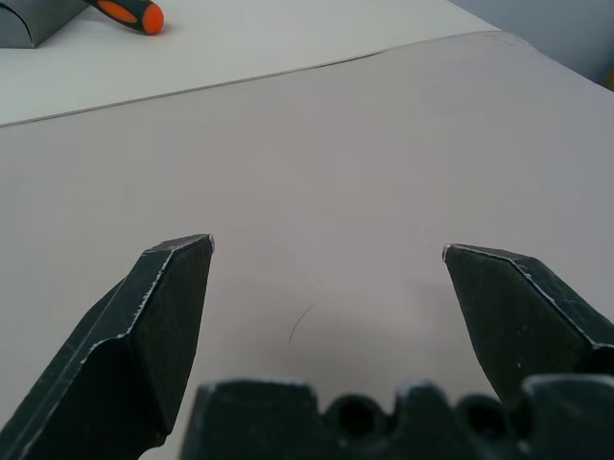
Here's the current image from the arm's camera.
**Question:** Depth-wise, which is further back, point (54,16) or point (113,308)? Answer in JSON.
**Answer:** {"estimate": "point (54,16)"}

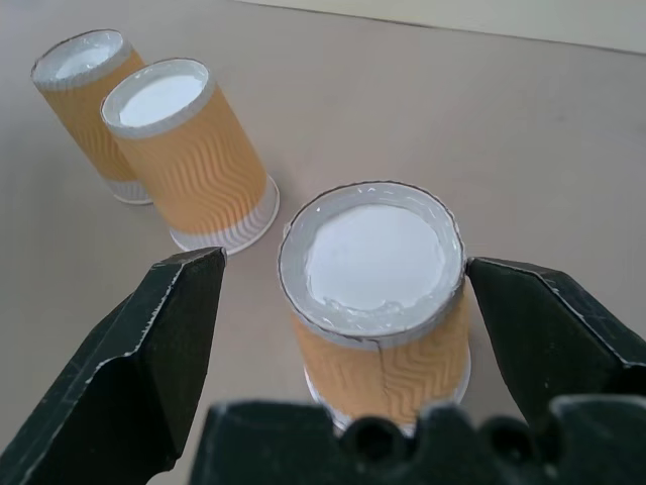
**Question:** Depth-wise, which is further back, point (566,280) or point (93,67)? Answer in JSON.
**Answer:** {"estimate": "point (93,67)"}

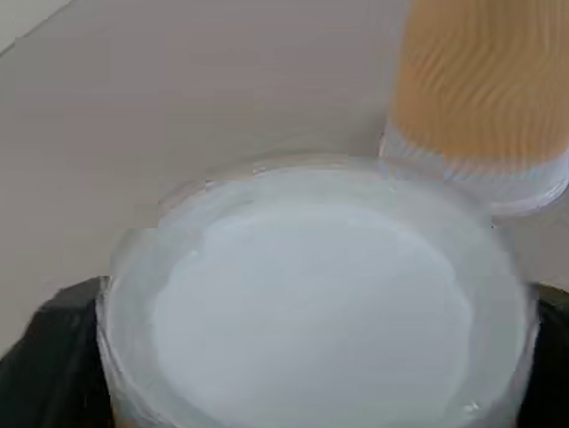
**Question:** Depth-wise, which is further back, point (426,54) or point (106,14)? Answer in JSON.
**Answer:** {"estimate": "point (106,14)"}

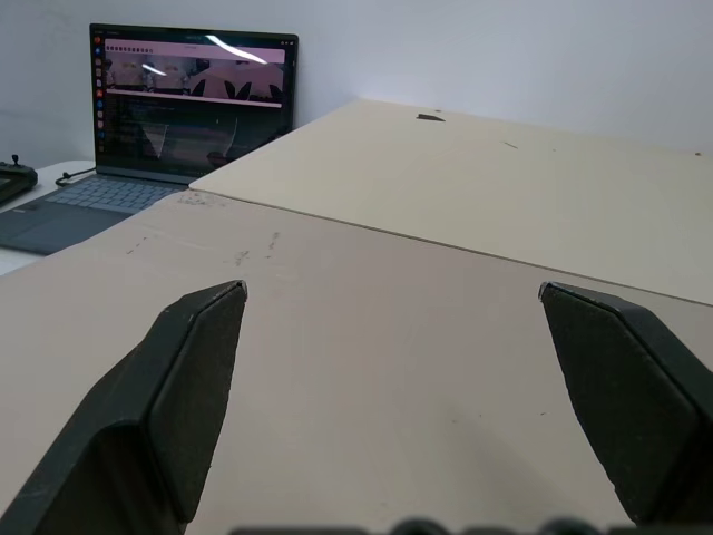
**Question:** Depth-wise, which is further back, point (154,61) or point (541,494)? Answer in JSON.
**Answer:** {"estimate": "point (154,61)"}

